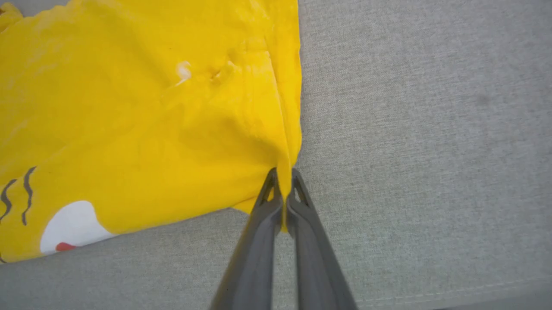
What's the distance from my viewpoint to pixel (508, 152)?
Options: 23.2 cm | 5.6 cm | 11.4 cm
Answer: 11.4 cm
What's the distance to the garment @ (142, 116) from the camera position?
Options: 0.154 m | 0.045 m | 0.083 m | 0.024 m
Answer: 0.154 m
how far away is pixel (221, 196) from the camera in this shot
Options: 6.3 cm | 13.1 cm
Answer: 13.1 cm
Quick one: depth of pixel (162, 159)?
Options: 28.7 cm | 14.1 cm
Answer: 14.1 cm
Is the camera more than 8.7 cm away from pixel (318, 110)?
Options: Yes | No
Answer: Yes
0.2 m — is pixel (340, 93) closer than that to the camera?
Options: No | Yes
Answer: Yes
